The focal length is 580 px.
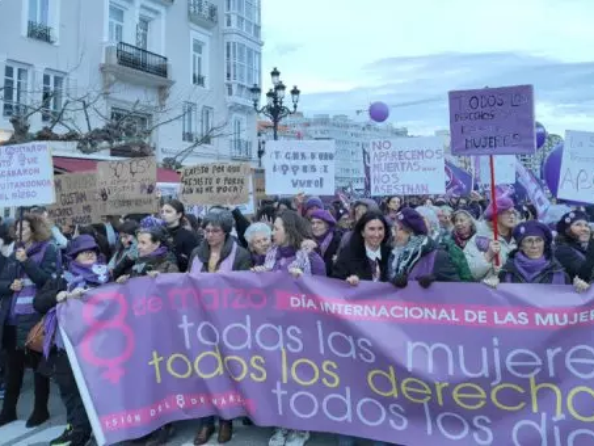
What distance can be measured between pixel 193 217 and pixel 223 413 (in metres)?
4.50

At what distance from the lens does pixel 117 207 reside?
328 inches

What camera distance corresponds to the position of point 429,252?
4135mm

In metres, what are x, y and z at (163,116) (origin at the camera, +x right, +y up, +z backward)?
(-5.83, 4.67, -25.43)

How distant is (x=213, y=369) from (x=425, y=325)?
1619mm

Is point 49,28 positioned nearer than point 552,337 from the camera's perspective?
No

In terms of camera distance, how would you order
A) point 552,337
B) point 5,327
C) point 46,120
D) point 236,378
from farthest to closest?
point 46,120 > point 5,327 > point 236,378 > point 552,337

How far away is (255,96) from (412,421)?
1474 cm

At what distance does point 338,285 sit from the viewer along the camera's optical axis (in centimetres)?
415

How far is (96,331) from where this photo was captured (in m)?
4.39

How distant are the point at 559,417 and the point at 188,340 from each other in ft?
8.56

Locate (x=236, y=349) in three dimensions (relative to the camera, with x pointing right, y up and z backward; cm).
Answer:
(-44, -94, -429)

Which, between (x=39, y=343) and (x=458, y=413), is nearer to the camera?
(x=458, y=413)

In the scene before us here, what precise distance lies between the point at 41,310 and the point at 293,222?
6.93ft

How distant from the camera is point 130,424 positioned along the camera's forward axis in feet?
13.9

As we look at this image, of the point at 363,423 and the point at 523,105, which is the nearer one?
the point at 363,423

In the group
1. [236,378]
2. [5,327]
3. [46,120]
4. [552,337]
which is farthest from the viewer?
[46,120]

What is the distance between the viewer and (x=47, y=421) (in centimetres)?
512

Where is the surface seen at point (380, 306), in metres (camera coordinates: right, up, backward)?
(0.58, -0.58, -3.98)

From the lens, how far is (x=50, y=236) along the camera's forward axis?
17.7 feet

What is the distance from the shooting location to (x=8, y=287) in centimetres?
503

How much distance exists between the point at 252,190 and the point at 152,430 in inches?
195

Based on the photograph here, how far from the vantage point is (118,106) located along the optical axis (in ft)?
75.9
